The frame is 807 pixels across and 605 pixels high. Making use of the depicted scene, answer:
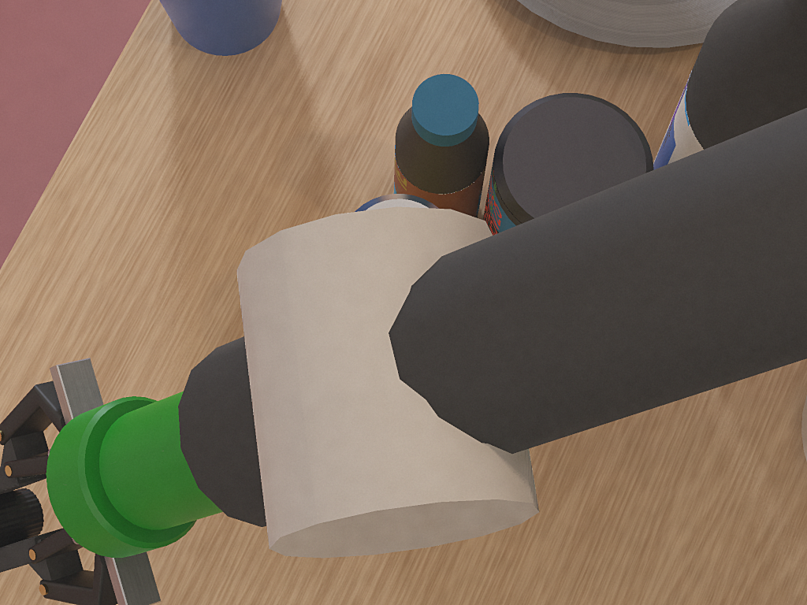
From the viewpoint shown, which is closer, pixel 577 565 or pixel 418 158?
pixel 418 158

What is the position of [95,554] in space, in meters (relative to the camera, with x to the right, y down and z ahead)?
(-0.121, 0.100, 0.667)

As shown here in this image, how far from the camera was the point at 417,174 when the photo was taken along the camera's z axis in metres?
0.789

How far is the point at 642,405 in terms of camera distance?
0.499m

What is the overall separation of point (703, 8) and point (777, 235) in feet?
1.580

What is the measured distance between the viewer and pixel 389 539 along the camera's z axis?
1.826 feet

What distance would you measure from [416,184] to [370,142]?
0.335 ft

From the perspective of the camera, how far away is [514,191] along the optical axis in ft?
2.529

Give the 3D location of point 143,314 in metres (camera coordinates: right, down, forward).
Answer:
(-0.133, 0.006, 0.866)

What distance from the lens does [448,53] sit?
911 millimetres

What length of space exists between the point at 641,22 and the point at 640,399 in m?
0.448

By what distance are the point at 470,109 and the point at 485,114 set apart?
14.6 centimetres

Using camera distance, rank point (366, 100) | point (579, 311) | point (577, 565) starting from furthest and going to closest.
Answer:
point (366, 100)
point (577, 565)
point (579, 311)

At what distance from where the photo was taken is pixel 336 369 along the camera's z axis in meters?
0.518

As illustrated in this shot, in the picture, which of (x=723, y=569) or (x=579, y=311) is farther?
(x=723, y=569)

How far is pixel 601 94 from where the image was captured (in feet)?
2.970

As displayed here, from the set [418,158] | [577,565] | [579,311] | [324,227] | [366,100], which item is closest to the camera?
[579,311]

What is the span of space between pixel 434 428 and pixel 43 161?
4.403 ft

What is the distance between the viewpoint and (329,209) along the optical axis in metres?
0.884

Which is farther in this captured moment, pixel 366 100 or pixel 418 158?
pixel 366 100

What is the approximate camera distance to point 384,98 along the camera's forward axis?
903 mm

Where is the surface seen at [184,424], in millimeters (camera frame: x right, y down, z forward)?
(-75, 42, 582)

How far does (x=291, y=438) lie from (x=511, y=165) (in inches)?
11.22
